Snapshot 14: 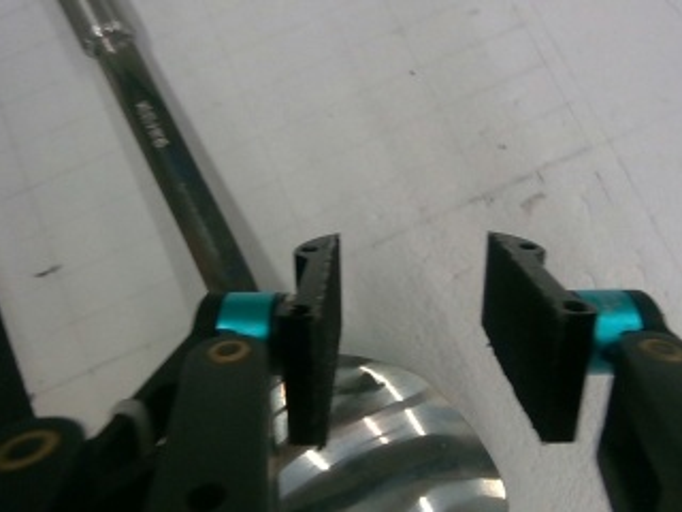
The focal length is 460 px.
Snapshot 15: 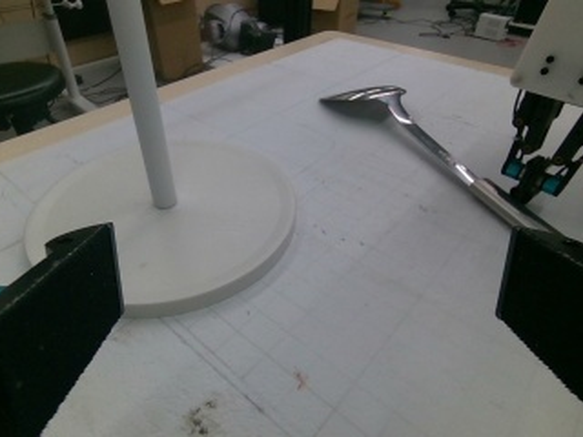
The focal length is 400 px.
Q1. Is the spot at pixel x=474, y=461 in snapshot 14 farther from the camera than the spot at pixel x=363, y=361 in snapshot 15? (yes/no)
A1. no

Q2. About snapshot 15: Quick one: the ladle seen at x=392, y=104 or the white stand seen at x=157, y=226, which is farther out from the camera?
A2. the ladle

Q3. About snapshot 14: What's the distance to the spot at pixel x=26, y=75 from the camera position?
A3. approx. 20.0 centimetres

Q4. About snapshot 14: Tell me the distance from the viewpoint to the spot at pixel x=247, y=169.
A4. approx. 18.7 centimetres

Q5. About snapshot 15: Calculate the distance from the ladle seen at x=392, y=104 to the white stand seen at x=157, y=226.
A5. approx. 31.0 centimetres

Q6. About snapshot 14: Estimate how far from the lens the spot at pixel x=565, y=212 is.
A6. approx. 17.4 centimetres

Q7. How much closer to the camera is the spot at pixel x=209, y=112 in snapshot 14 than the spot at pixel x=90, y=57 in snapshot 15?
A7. 218.1 centimetres

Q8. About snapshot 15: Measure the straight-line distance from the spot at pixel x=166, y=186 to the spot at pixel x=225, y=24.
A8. approx. 239.4 centimetres

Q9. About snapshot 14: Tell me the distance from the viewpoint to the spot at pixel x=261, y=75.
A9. approx. 19.2 centimetres

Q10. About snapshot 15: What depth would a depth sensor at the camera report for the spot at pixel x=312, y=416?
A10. approx. 20.2 centimetres

